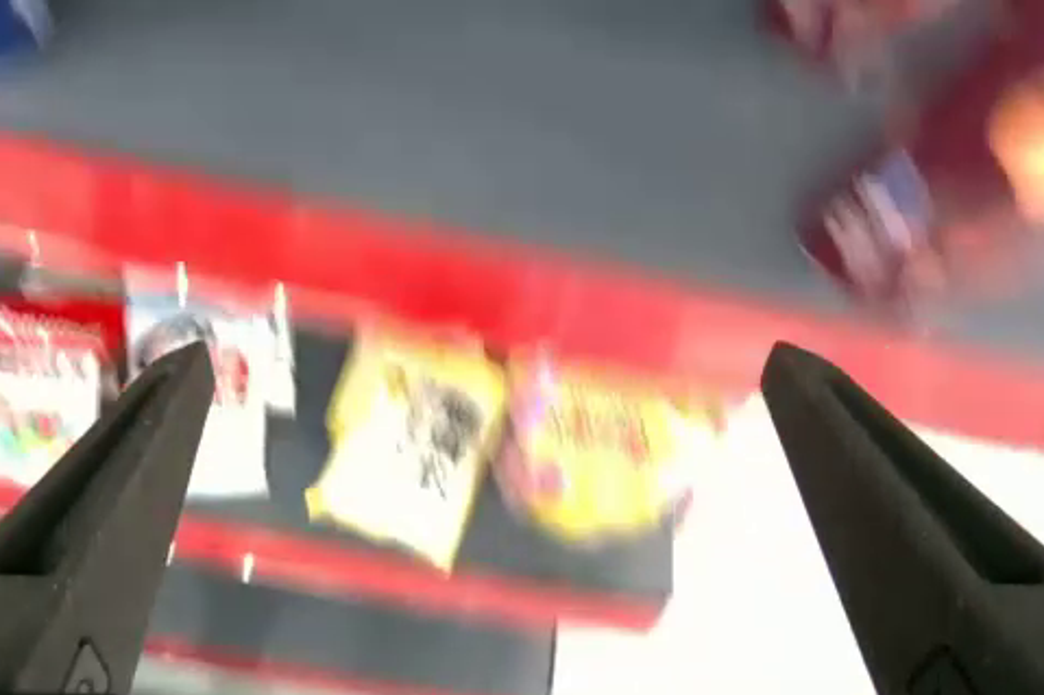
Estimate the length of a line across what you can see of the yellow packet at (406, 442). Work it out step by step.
True span ≈ 14.8 cm
Endpoints: (332, 417), (482, 469)
Span in the image = √((482 - 332)² + (469 - 417)²) = 159 px
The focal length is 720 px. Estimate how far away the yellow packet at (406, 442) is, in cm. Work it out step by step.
Distance from the camera = focal length × true span / span in the image = 720 × 14.8 / 159 = 67.0 cm
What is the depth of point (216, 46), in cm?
28.9
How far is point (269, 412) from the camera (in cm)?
66.5
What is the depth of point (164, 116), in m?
0.262
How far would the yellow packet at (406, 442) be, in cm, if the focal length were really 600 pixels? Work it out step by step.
Distance from the camera = focal length × true span / span in the image = 600 × 14.8 / 159 = 55.8 cm
